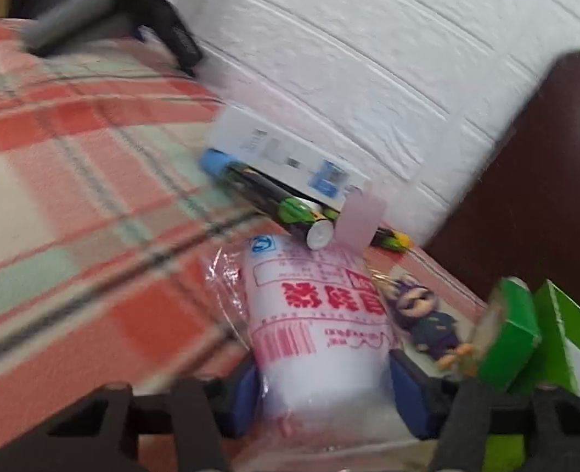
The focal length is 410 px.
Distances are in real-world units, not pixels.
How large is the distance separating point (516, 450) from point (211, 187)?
0.225 m

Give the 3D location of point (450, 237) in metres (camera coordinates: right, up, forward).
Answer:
(0.147, 0.000, 0.356)

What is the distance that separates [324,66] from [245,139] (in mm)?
172

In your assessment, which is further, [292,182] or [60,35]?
[60,35]

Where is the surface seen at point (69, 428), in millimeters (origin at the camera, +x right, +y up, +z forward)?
(-47, -39, 70)

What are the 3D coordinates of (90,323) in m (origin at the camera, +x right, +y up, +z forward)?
(-0.076, -0.032, 0.140)

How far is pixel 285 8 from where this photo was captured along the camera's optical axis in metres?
0.386

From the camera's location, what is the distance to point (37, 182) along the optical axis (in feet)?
0.588

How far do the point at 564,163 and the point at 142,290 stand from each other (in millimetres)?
333

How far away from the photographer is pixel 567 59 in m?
0.270

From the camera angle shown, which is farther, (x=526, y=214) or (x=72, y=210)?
(x=526, y=214)

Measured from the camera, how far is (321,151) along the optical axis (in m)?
0.275

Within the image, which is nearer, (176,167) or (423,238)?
(176,167)

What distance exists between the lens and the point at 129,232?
0.189 m

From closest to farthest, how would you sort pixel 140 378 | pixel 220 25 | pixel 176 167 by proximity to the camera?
pixel 140 378
pixel 176 167
pixel 220 25

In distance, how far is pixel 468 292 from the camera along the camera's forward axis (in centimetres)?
33.9

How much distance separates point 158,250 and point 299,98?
0.885ft

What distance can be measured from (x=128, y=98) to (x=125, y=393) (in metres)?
0.271

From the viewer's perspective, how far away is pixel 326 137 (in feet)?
1.322

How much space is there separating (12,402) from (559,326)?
0.797 ft

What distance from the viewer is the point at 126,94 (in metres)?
0.300

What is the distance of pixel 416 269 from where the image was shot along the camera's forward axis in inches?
12.57

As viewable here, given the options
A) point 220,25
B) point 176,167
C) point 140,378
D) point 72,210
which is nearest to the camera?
point 140,378
